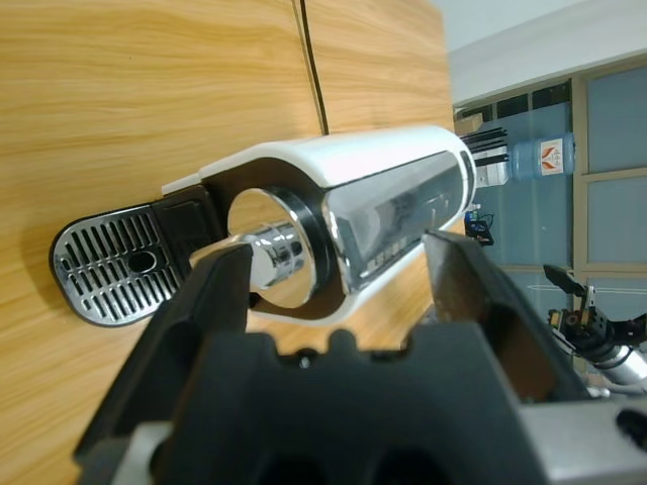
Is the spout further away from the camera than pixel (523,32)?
no
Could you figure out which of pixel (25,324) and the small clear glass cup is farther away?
not in this picture
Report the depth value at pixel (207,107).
12.0 in
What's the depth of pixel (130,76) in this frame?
9.9 in
